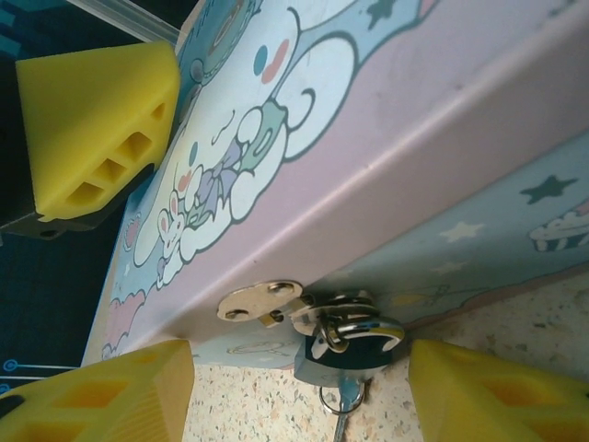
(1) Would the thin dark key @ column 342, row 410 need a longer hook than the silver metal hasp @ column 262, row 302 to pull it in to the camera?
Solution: yes
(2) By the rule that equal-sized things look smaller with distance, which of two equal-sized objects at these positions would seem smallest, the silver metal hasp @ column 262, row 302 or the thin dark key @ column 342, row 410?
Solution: the thin dark key
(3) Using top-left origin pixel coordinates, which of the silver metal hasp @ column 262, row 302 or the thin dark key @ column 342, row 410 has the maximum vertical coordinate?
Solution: the thin dark key
